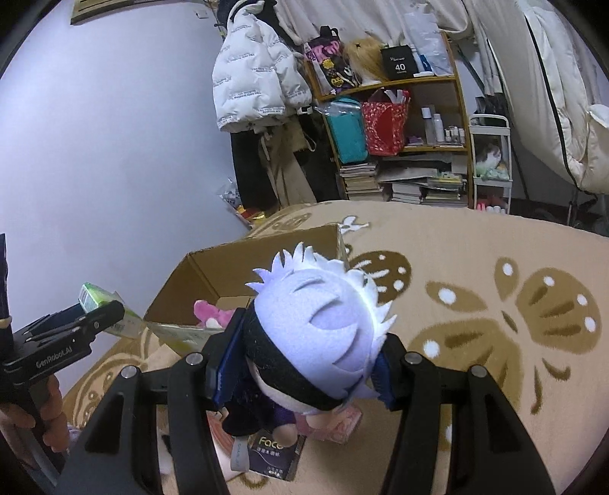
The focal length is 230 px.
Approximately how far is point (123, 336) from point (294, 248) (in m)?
0.232

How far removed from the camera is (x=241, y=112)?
0.800 m

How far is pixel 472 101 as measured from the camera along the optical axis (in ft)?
2.519

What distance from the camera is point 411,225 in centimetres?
42.6

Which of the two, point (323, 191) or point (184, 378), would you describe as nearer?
point (184, 378)

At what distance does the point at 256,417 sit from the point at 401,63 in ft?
3.813

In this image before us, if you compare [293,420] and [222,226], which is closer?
[293,420]

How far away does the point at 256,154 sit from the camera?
43.92 inches

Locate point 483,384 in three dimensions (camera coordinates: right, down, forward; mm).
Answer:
(60, 44, 51)

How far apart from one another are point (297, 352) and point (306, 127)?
1.316 metres

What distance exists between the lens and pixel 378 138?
907 millimetres

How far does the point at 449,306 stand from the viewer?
9.98 inches

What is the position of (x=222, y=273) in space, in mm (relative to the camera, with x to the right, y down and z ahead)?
(-130, 34, 360)

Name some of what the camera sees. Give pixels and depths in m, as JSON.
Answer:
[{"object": "pink plush", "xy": [209, 312], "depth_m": 0.297}, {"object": "white-haired plush doll", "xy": [315, 335], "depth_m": 0.081}, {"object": "tan flowered blanket", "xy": [475, 243], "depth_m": 0.325}]

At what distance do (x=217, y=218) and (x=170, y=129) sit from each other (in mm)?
607

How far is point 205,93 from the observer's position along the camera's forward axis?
3.525 ft

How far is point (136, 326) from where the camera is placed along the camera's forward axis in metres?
0.191

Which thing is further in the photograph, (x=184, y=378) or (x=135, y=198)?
(x=135, y=198)
